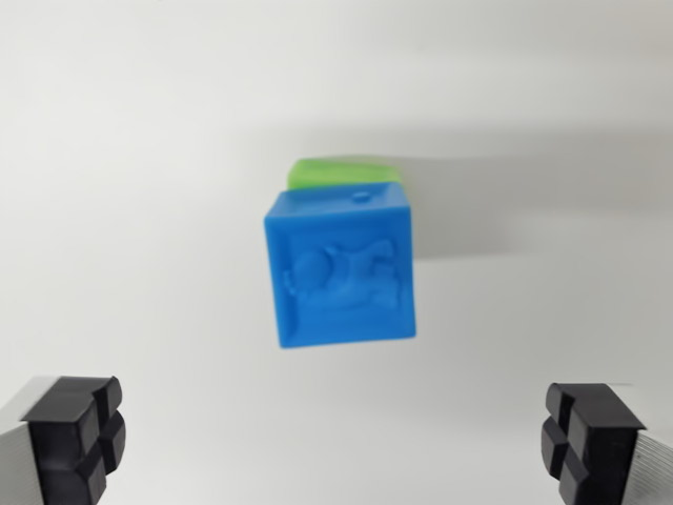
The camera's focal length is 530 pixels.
how much farther is the spot at (x=315, y=448) compared to the spot at (x=443, y=22)
1: 7.1 centimeters 2: 4.0 centimeters 3: 12.8 centimeters
1
Tell me whether the spot at (x=334, y=453) is closer to the camera than the spot at (x=25, y=25).
1: Yes 2: No
2
What's the distance between the spot at (x=153, y=176) and the spot at (x=315, y=448)?
1: 34.7 centimeters 2: 19.1 centimeters
2
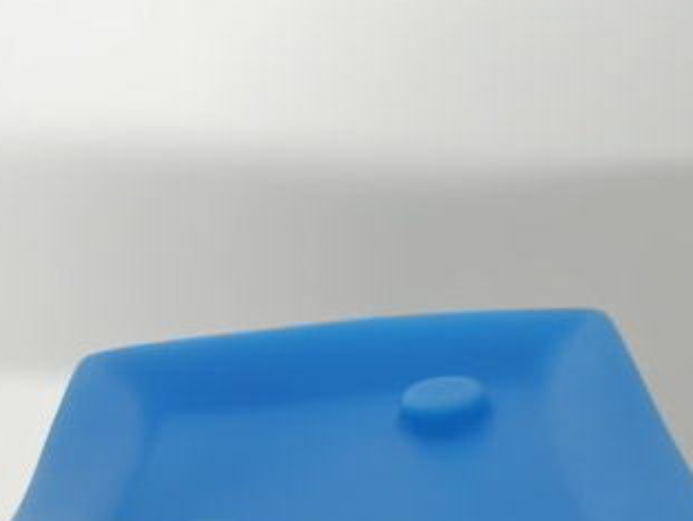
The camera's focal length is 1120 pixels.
What's the distance between the spot at (x=222, y=140) and the spot at (x=21, y=176)?
1: 1.5 centimeters 2: 3.3 centimeters
2
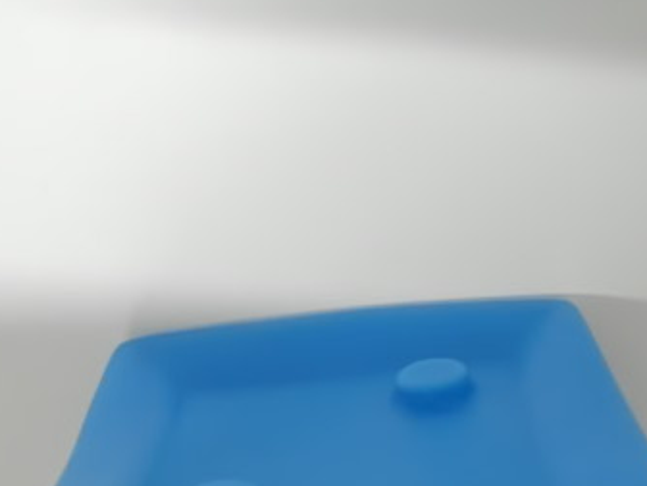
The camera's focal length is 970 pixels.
What's the distance between the spot at (x=617, y=85) and the spot at (x=145, y=378)?
1: 3.1 centimeters 2: 1.7 centimeters 3: 5.9 centimeters 4: 0.9 centimeters
3
